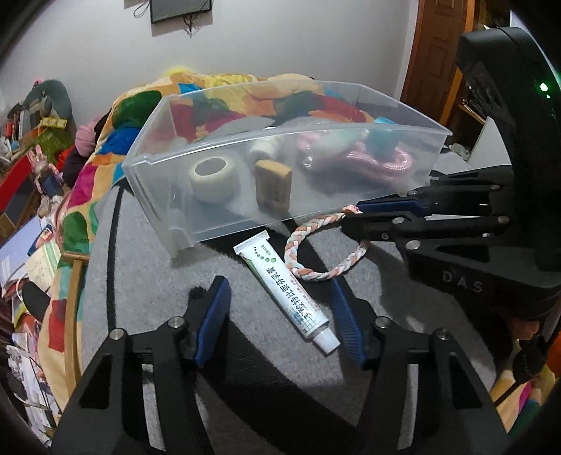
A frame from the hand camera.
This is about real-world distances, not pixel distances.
Going straight from the spot at pixel [102, 229] to the spot at pixel [323, 404] covers 0.216 m.
The straight-line distance between the spot at pixel [215, 61] and the spot at pixel [321, 243] is 1.623 m.
Of the spot at pixel [443, 156] and the spot at pixel [215, 61], nearest the camera position is the spot at pixel [443, 156].
The camera is separated from the spot at pixel [357, 112] by 0.260 m.
The 3D distance between the spot at pixel [357, 112] and the spot at pixel [268, 159] comes to 0.229 m.
